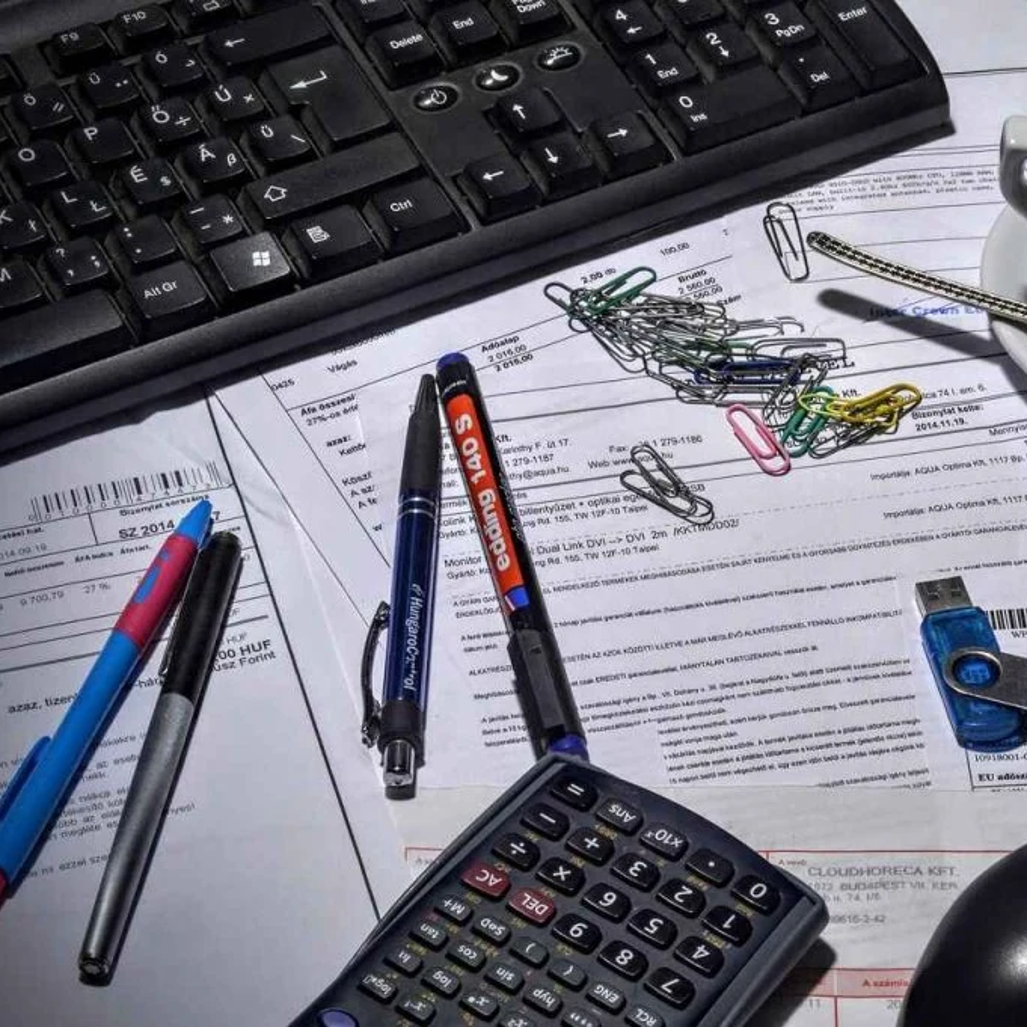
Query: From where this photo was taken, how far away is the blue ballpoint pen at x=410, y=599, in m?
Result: Around 0.571 metres.
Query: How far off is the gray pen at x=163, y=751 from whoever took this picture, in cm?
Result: Roughly 55.2 centimetres.
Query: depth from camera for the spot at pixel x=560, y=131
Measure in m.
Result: Roughly 0.628 metres.
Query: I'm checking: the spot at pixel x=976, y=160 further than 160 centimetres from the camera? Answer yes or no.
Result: no
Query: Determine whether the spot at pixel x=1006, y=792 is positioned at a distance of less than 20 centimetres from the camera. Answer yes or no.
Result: no
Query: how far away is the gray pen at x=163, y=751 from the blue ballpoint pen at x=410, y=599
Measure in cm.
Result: I get 7.3 centimetres.
